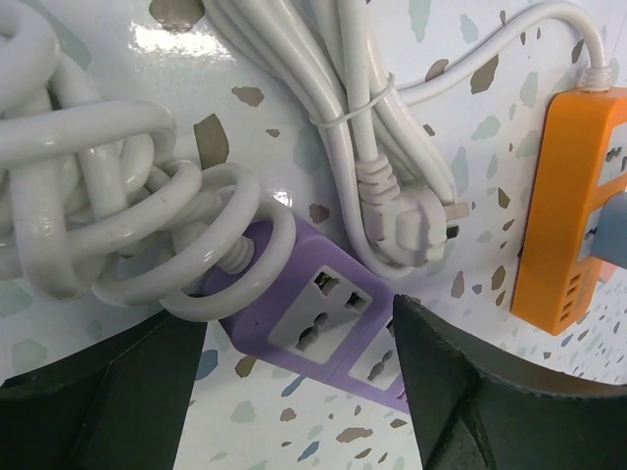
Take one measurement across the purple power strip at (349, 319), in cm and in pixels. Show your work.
Actual size ≈ 4.7 cm
Edge pixels: (307, 376), (379, 279)
Size in the image = √((379 − 307)² + (376 − 279)²) = 121 px
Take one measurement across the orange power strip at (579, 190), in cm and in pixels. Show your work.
Actual size ≈ 15.2 cm
Edge pixels: (553, 333), (597, 93)
Size in the image = √((597 − 553)² + (333 − 93)²) = 244 px
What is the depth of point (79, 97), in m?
0.084
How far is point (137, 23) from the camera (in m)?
0.107
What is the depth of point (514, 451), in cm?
6.1
